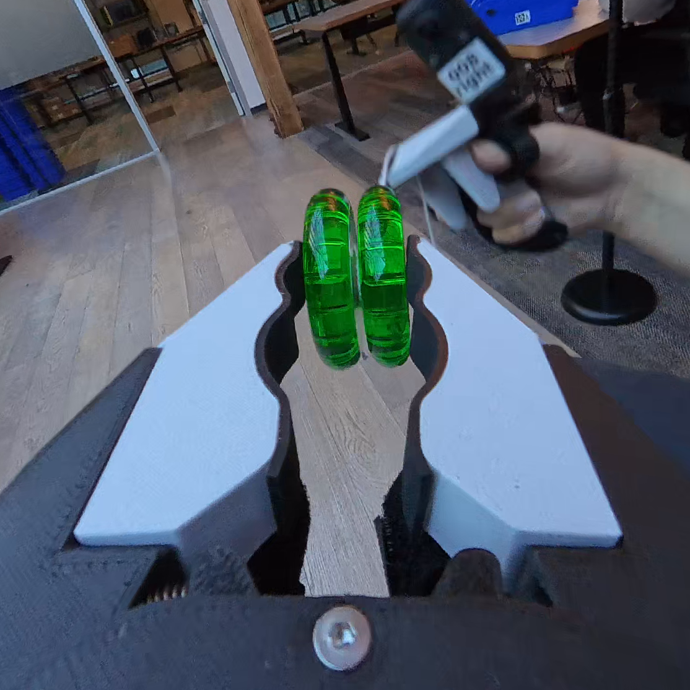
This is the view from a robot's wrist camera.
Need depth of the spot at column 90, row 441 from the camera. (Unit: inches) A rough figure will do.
around 3 in
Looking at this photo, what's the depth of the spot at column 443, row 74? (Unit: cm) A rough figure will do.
around 34 cm
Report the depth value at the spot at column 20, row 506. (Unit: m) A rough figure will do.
around 0.07 m
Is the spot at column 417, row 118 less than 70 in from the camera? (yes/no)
no
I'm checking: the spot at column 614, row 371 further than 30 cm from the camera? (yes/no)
yes
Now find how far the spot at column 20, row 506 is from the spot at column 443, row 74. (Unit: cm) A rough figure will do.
around 36 cm
